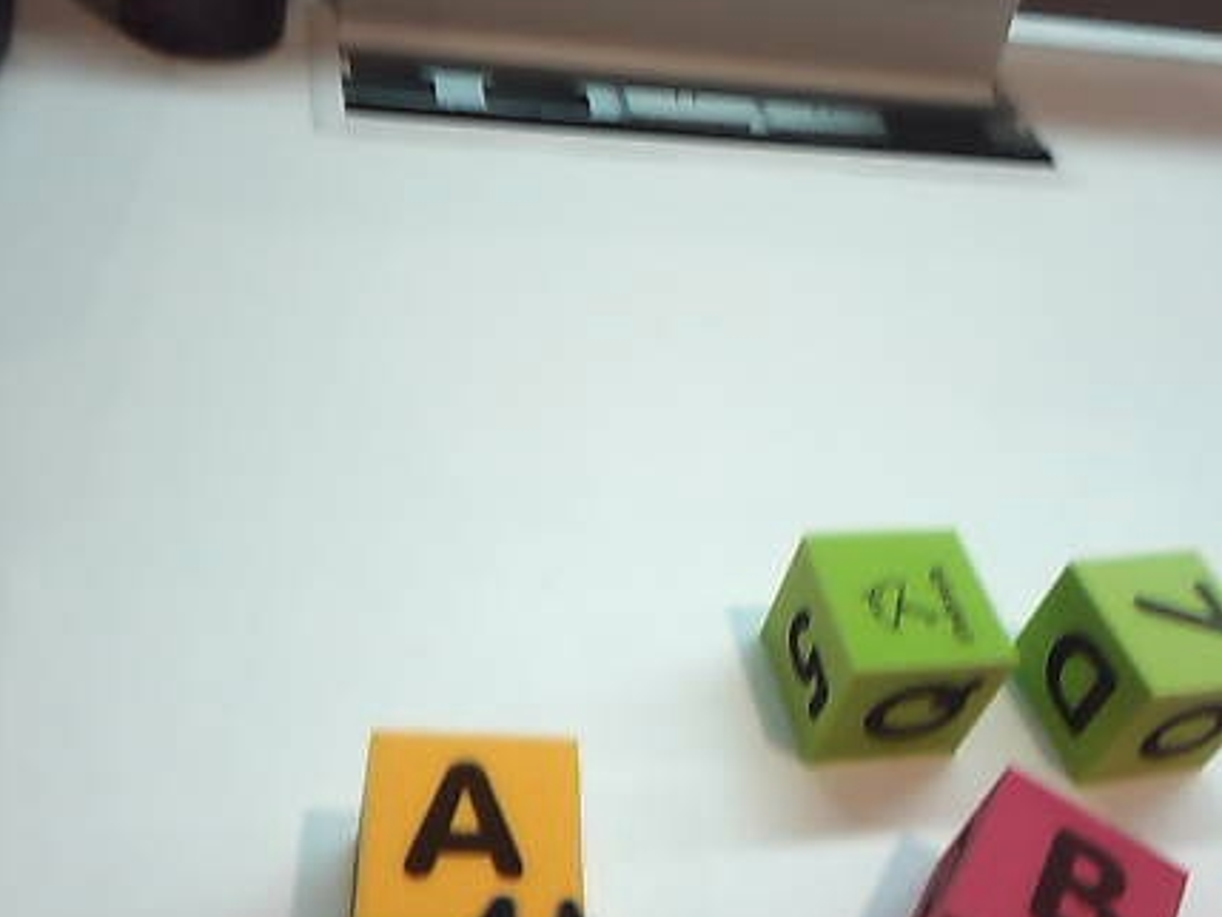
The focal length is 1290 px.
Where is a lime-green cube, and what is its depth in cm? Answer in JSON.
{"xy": [890, 645], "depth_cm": 36.3}
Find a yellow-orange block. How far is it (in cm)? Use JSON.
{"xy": [471, 815], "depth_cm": 29.7}
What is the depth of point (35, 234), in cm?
48.5
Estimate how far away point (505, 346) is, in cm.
49.6
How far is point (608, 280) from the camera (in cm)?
54.1
